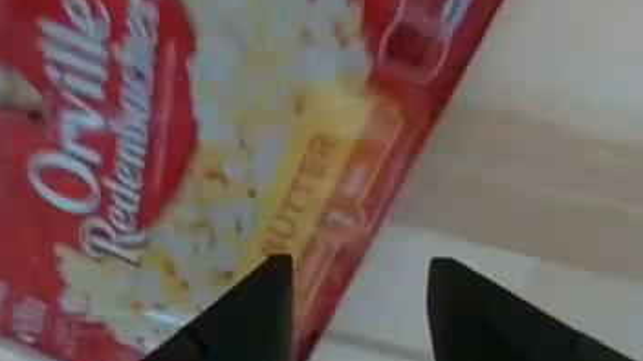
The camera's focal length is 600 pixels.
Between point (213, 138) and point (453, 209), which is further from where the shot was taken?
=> point (453, 209)
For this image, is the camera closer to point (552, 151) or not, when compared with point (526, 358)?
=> no
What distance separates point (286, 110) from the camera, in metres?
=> 0.134
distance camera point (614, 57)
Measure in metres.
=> 0.142
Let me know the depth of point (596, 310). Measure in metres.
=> 0.174
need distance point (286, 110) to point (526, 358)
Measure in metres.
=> 0.081
